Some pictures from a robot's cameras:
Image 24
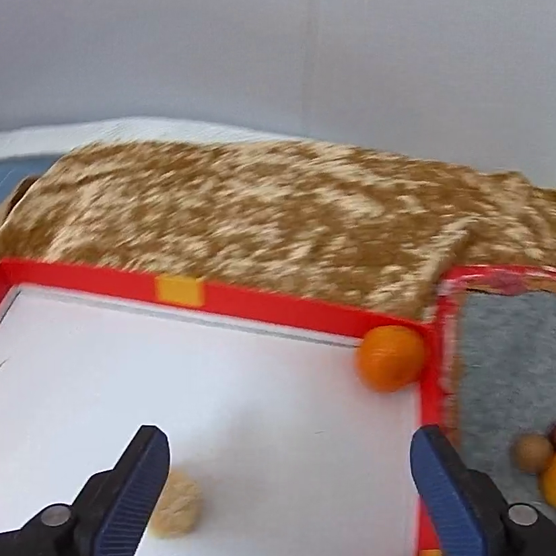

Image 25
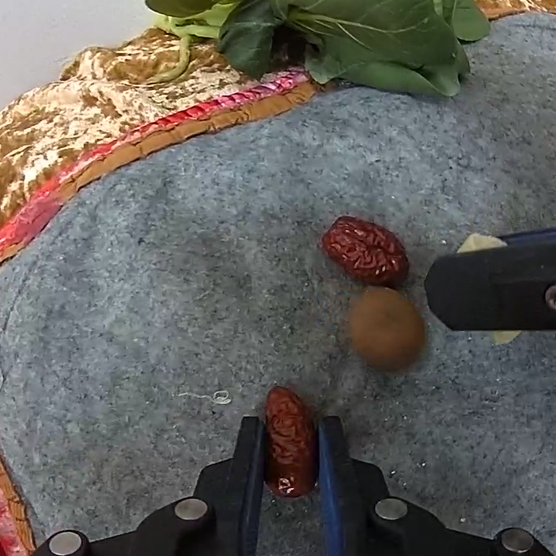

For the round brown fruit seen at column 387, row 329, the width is 2.4 centimetres.
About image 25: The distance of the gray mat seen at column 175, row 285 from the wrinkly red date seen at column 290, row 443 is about 6.4 centimetres.
